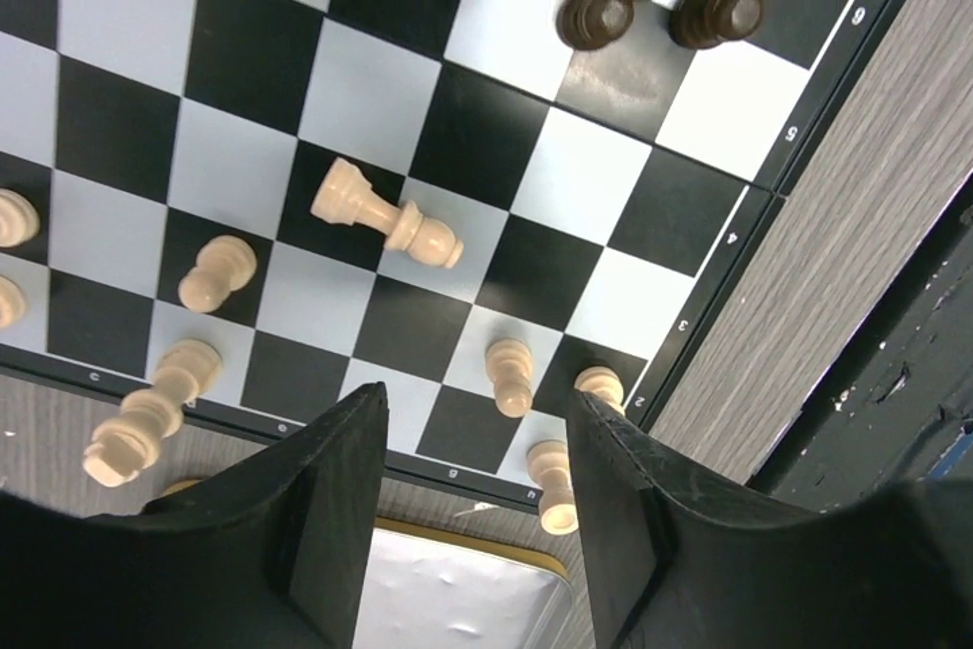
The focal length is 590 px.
Q: Is the gap between the fingertips and the light tan pawn seen at (347, 203) smaller than 30 millimetres?
A: No.
Q: Which way is the board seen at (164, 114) from the fingertips, left or right, and how far? In mm, please. Number only. Use signs: + is right.
A: -84
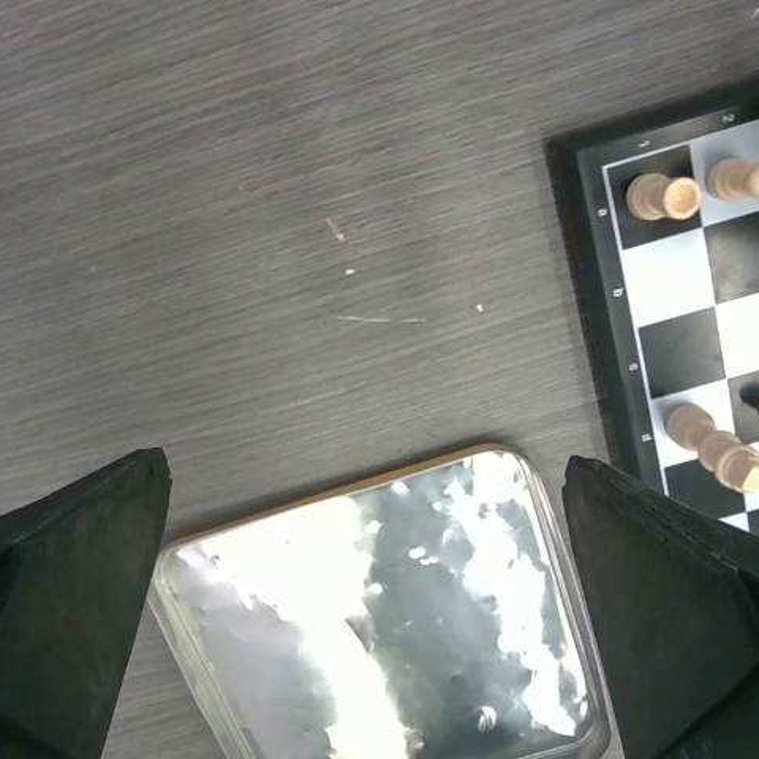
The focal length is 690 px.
Q: Is the gap between the fingertips and the silver tray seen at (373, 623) smaller than 91 millimetres?
A: No.
